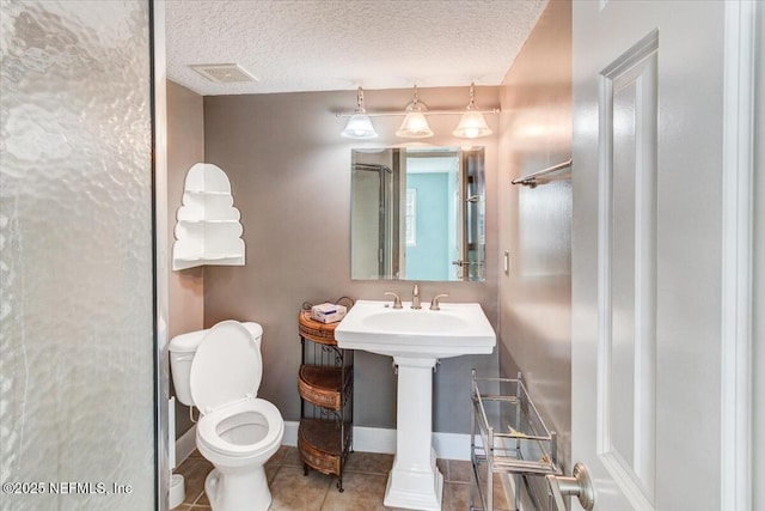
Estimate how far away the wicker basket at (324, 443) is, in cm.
208.0
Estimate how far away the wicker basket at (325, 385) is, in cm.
208.2
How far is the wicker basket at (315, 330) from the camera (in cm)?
207.0
